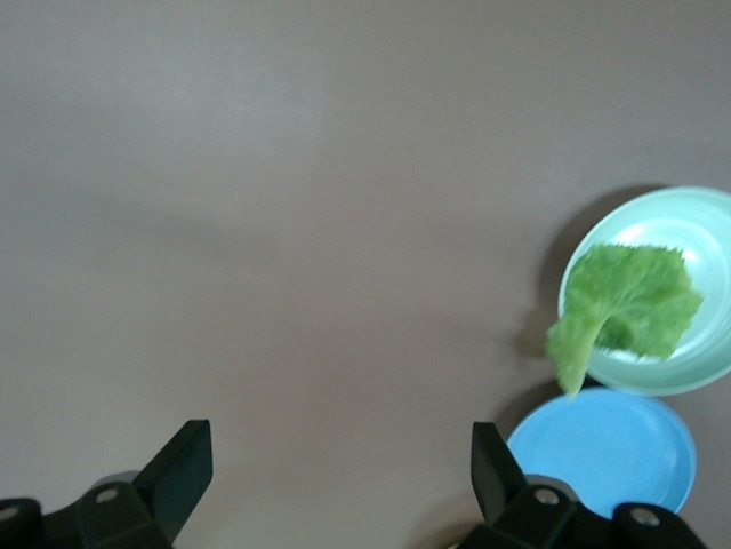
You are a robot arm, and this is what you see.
**Question:** Need depth of the blue plate seen at (607, 452) from the camera.
A: 76 cm
B: 47 cm
**Answer:** B: 47 cm

**Question:** how far away is the green plate seen at (708, 224) from the camera in this shot
A: 13 cm
B: 23 cm
C: 40 cm
**Answer:** C: 40 cm

**Question:** How far are the green plate seen at (708, 224) and the blue plate seen at (607, 452) from each other?
A: 25 cm
B: 15 cm
**Answer:** A: 25 cm

**Question:** What is the depth value of the surface at (281, 285)?
A: 45 cm
B: 13 cm
C: 24 cm
**Answer:** A: 45 cm

**Question:** distance the surface at (163, 426) and the surface at (179, 203)
A: 13 cm
B: 25 cm
**Answer:** B: 25 cm

**Question:** distance from camera to the surface at (179, 203)?
A: 25 cm
B: 44 cm
**Answer:** B: 44 cm

**Question:** Let me know the depth of the surface at (157, 199).
A: 87 cm
B: 44 cm
C: 62 cm
D: 124 cm
**Answer:** B: 44 cm

**Question:** Give me the direct distance from the surface at (478, 459) to the surface at (157, 199).
A: 9 cm
B: 4 cm
C: 19 cm
D: 41 cm
**Answer:** D: 41 cm

